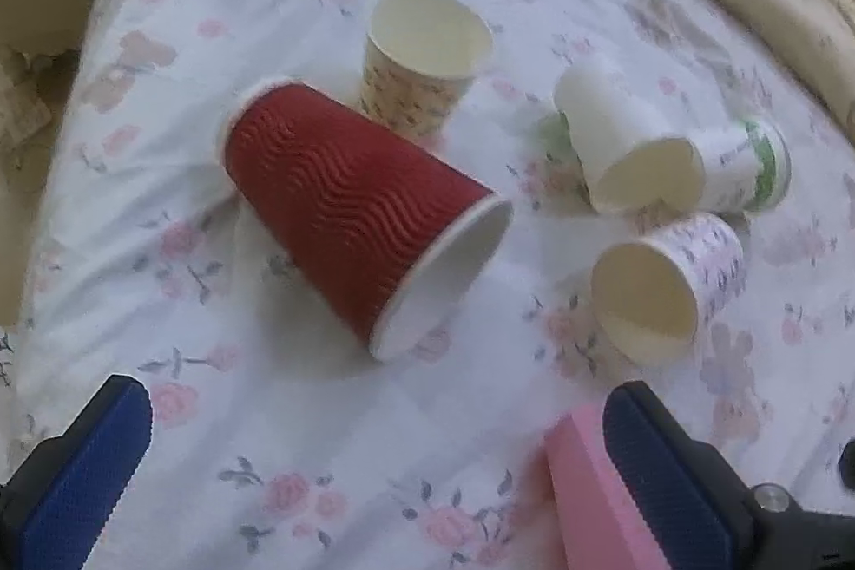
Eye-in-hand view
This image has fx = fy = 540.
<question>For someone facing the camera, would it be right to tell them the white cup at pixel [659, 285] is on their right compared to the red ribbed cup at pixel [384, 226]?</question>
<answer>no</answer>
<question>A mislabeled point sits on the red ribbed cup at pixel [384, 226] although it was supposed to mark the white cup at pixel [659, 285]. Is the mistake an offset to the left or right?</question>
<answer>left</answer>
